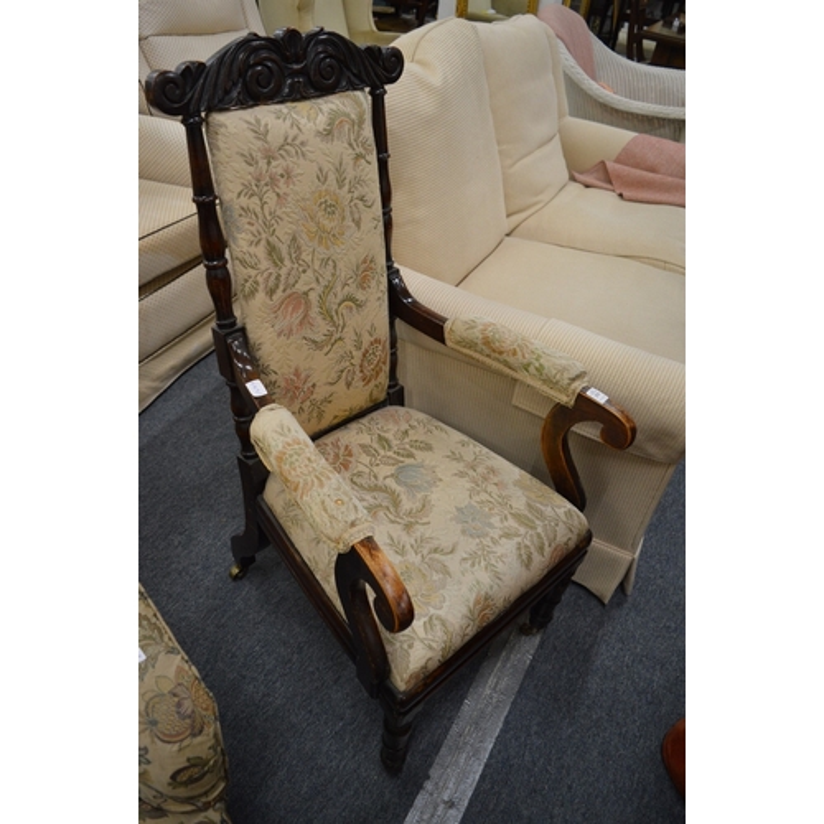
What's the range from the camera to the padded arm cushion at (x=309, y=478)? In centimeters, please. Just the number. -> 98.6
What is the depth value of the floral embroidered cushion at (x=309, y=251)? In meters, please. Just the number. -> 1.168
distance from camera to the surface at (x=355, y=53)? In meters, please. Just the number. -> 1.144
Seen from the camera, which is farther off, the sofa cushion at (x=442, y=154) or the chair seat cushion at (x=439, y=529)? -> sofa cushion
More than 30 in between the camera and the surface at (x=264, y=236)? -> yes
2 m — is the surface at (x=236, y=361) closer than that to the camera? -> yes
